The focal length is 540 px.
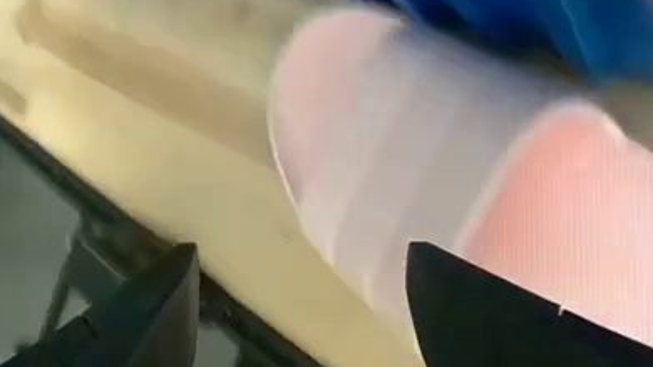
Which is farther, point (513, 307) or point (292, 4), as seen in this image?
point (292, 4)

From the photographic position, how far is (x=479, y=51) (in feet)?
0.638

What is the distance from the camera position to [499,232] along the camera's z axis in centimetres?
19.0

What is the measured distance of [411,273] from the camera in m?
0.110

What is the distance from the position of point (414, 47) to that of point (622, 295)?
0.103m

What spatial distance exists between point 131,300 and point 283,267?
19.1 cm

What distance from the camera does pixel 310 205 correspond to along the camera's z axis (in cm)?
21.1

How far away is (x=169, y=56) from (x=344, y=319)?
0.583 ft

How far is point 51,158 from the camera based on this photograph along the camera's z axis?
365 millimetres

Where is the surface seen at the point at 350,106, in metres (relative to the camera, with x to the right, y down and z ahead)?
(0.008, -0.029, 0.206)

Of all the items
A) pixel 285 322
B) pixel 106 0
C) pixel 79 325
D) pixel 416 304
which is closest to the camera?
pixel 79 325

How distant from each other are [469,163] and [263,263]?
12.7 centimetres

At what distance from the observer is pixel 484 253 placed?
0.629 feet

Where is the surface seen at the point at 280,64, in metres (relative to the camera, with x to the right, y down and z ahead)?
(-0.023, -0.057, 0.260)

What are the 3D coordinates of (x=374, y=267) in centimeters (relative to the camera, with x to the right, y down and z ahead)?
(1.6, 2.9, 19.4)

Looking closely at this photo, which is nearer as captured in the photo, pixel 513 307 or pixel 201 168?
pixel 513 307

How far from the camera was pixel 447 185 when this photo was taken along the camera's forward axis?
182 mm

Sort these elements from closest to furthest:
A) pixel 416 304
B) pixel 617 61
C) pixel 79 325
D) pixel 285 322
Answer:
pixel 79 325 < pixel 416 304 < pixel 617 61 < pixel 285 322

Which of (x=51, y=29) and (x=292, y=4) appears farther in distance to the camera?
(x=51, y=29)

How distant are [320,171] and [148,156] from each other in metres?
0.148

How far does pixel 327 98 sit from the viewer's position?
0.234m

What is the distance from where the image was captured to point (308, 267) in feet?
0.840

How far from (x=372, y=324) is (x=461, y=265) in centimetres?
15.0
